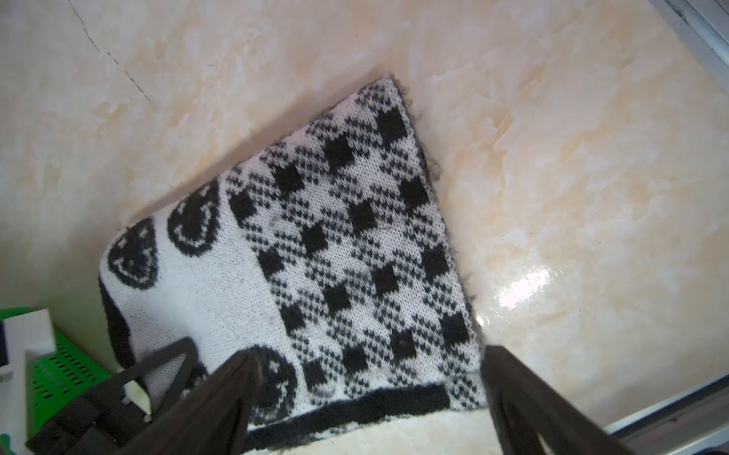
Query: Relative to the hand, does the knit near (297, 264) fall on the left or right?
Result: Left, that's it.
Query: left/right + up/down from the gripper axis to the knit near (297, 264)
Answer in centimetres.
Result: It's 5.3 centimetres left and 2.5 centimetres down in the gripper's frame.
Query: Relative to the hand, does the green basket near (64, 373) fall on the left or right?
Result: Left, that's it.
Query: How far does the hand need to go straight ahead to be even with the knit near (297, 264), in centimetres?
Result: It's 10.1 centimetres.
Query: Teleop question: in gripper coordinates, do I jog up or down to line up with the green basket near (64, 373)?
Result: The gripper should go down.
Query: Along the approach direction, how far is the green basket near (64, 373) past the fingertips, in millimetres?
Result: 114 millimetres.
